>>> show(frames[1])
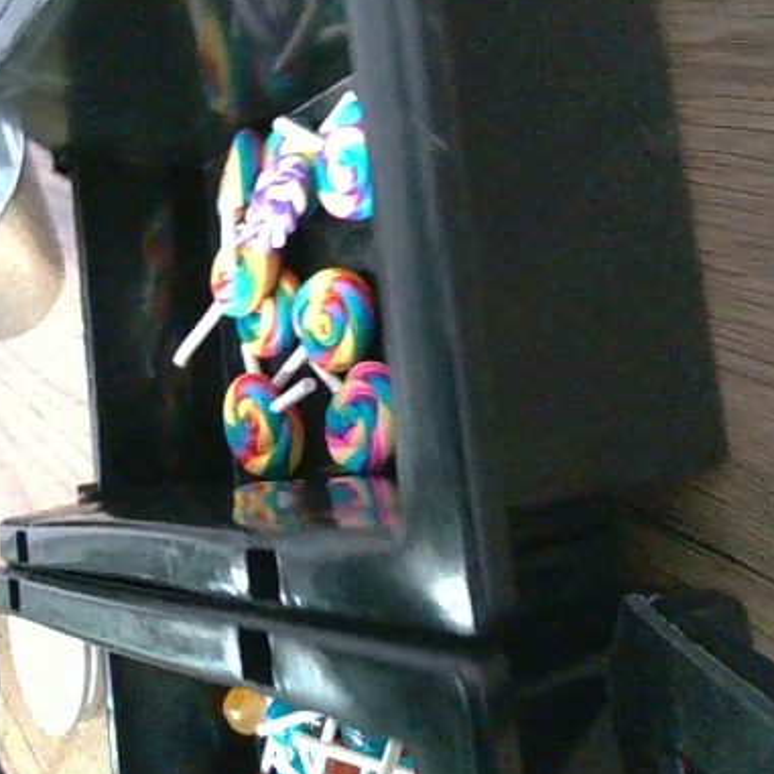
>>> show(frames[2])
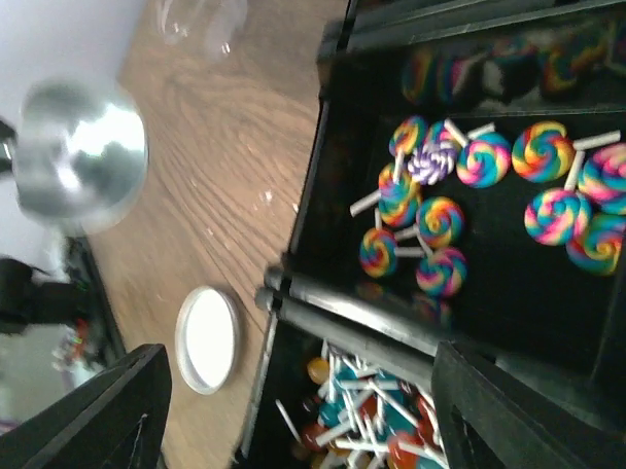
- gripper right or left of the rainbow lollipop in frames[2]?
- Left.
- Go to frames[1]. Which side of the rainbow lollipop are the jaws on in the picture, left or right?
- Right.
